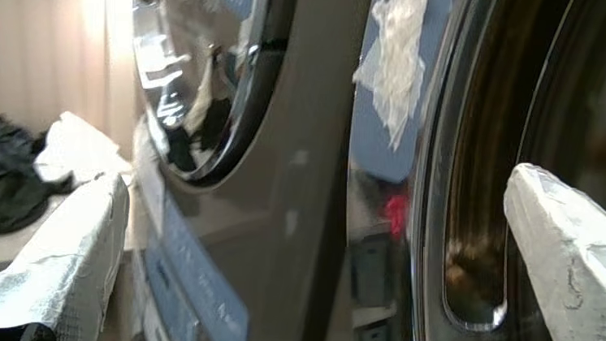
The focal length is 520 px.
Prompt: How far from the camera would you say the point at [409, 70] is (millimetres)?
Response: 193

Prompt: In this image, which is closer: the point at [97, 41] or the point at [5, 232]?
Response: point at [5, 232]

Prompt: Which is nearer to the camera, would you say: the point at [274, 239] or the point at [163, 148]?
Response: point at [274, 239]

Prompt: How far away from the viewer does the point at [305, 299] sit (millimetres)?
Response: 455

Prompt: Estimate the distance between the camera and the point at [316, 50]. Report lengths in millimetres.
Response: 405

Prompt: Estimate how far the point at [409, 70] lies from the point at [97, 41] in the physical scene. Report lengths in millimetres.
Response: 1453

